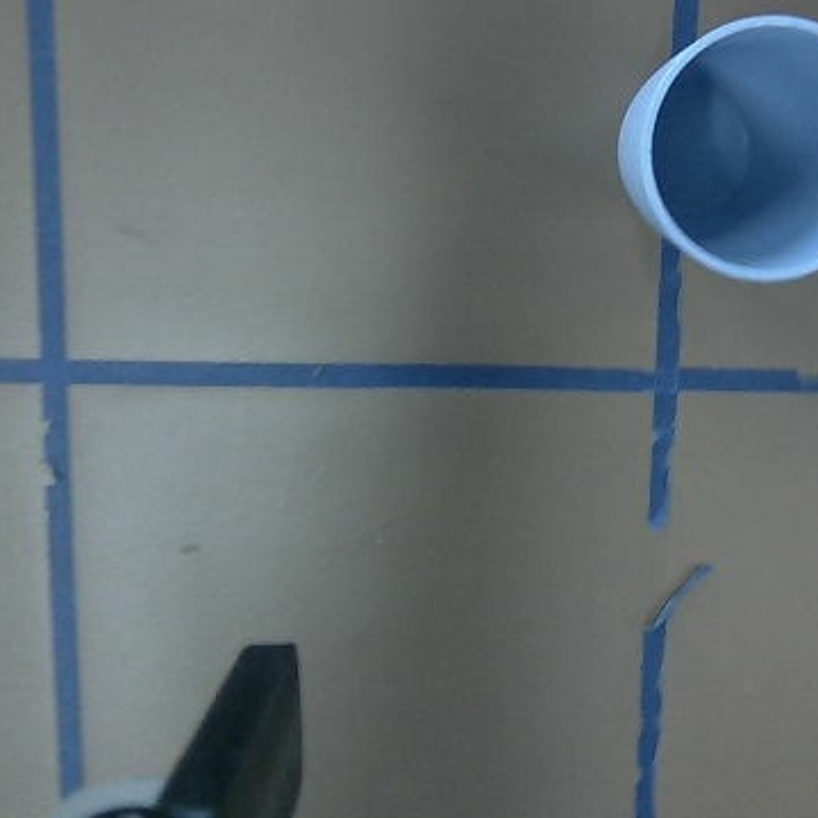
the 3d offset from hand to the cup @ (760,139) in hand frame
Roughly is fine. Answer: right by 74 mm / up by 88 mm / forward by 258 mm
